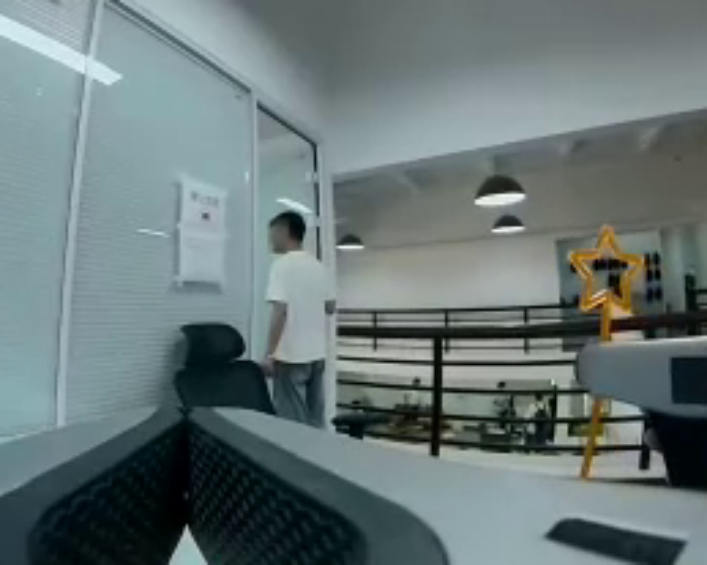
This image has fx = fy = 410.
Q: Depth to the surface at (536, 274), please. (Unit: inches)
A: about 256.0 in
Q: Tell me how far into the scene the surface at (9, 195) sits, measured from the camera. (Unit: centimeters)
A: about 89.3 cm
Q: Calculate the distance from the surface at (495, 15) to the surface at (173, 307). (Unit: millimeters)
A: about 3004 mm
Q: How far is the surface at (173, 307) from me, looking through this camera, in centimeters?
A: about 158.2 cm
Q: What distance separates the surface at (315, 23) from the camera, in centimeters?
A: about 310.1 cm
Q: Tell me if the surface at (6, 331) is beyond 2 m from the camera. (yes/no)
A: no
